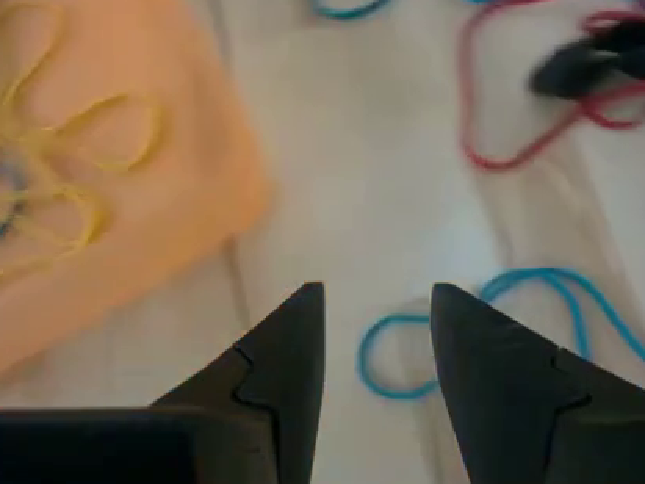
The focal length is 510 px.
claw alignment to the bin @ [32, 165]: left: 14.5cm, up: 0.0cm
fingertip approach offset of the bin @ [32, 165]: 12.2cm
